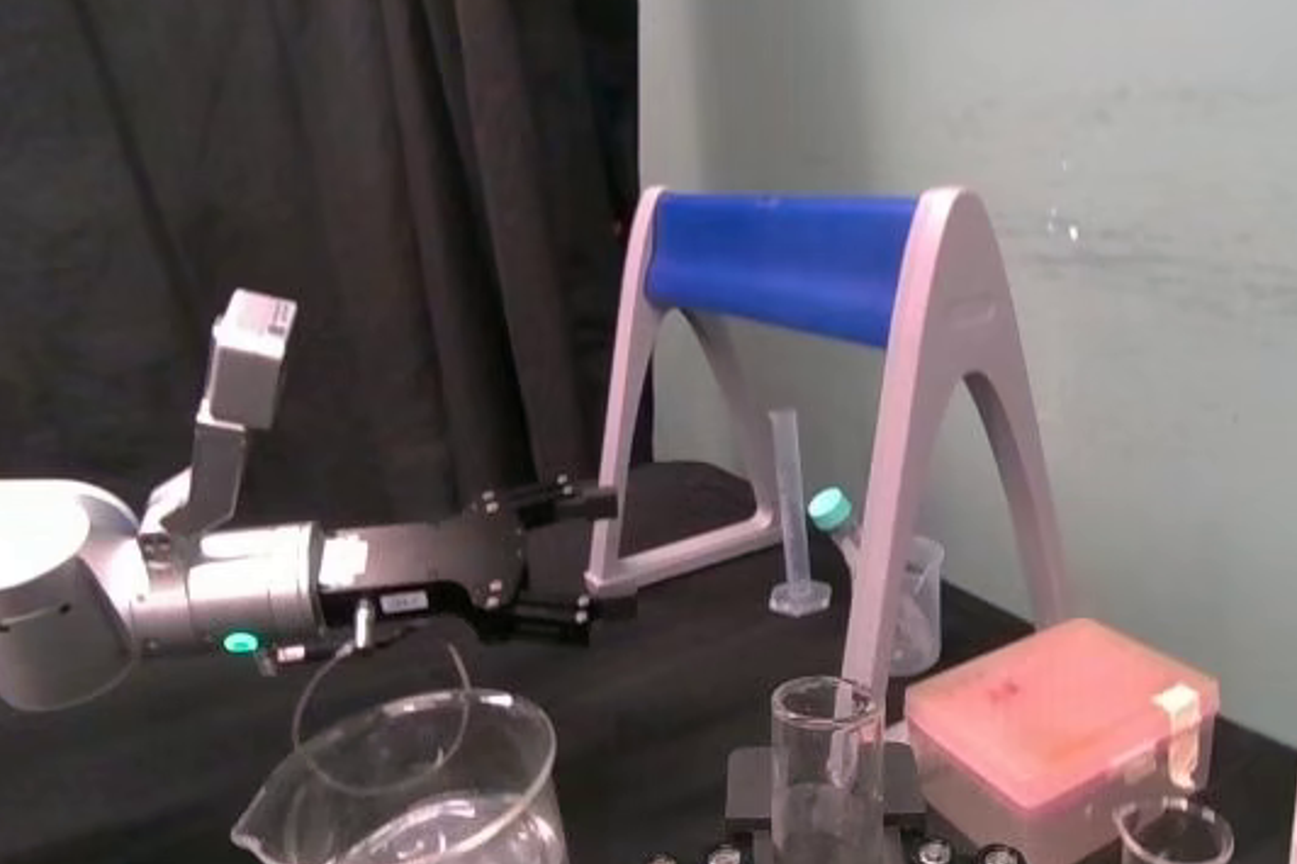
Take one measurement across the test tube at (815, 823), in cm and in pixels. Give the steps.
Real size ≈ 1.7 cm
Edges: (772, 823), (882, 823)
Apparent size = 882 - 772 = 110 px
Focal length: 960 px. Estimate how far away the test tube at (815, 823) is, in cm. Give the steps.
Depth = focal length · real size / apparent size = 960 · 1.7 / 110 = 14.8 cm
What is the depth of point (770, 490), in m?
0.74
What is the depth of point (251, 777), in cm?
51.2
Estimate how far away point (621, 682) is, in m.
0.57
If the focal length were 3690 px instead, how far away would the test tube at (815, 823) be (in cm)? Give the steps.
Depth = focal length · real size / apparent size = 3690 · 1.7 / 110 = 57.0 cm
